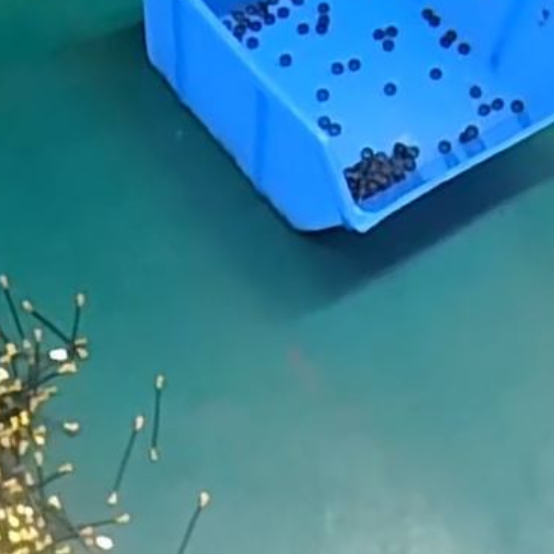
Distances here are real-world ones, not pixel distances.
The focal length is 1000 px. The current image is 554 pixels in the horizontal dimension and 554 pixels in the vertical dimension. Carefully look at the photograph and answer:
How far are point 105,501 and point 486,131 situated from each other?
0.19 metres

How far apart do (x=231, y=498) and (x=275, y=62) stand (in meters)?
0.17

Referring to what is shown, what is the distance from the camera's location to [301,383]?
30.6 cm

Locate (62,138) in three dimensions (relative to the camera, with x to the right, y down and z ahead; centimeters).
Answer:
(-7.4, -4.8, 35.0)

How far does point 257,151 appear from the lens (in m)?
0.33

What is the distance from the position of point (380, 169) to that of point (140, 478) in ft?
0.45

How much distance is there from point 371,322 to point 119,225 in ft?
0.29

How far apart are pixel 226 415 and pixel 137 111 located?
122mm

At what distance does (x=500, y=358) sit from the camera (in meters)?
0.32

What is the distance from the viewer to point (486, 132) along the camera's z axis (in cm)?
36.4

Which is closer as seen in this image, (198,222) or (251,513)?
(251,513)

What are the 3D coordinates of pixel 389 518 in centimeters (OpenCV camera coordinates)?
(3.2, 6.9, 28.7)

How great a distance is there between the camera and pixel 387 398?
306 mm

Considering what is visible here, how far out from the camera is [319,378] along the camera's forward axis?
307 millimetres

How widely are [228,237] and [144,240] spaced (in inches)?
1.07

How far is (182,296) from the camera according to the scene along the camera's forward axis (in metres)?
0.32

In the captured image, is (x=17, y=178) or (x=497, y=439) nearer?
(x=497, y=439)

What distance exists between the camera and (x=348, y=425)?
0.988ft

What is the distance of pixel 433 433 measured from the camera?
0.30 metres

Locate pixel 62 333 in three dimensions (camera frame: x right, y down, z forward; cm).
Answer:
(-6.5, 1.7, 30.7)

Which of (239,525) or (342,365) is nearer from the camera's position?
(239,525)
